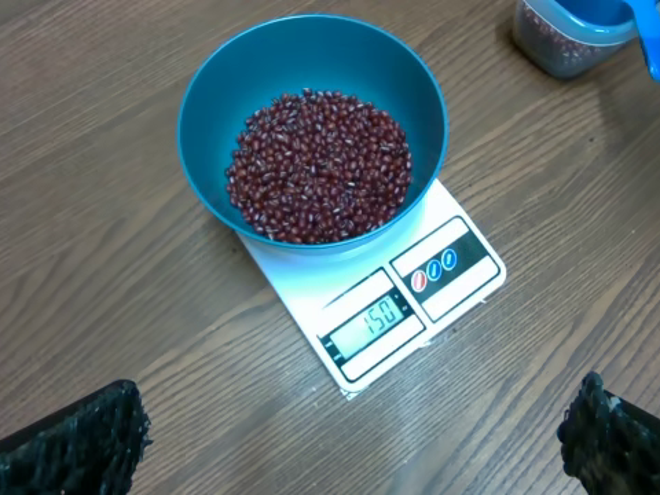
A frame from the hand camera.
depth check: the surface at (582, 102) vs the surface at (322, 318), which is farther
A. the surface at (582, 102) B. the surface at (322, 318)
A
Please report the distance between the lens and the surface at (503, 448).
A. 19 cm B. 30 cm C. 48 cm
B
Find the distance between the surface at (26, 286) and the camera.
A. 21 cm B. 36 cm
B
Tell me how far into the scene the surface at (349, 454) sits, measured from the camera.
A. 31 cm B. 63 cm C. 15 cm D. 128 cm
A
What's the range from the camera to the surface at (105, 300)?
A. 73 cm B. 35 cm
B
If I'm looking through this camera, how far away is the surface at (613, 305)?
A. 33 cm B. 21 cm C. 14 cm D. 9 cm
A
